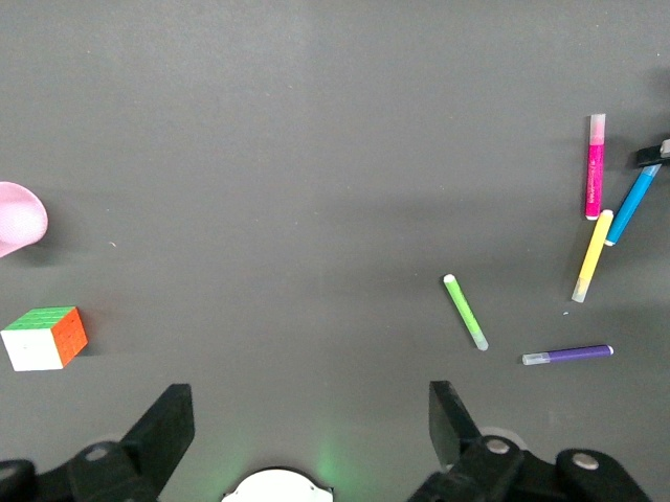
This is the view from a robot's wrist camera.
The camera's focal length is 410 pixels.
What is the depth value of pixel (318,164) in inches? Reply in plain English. Somewhere near 19.6 inches.
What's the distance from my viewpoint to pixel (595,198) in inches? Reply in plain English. Approximately 20.2 inches.
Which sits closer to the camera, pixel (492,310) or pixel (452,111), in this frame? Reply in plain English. Pixel (452,111) is closer to the camera.
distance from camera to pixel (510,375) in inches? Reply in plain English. Depth: 24.3 inches.
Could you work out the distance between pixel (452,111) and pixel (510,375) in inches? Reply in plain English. That's roughly 15.8 inches.
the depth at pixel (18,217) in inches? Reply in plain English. About 18.5 inches.
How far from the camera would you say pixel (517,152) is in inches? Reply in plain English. Maybe 19.7 inches.
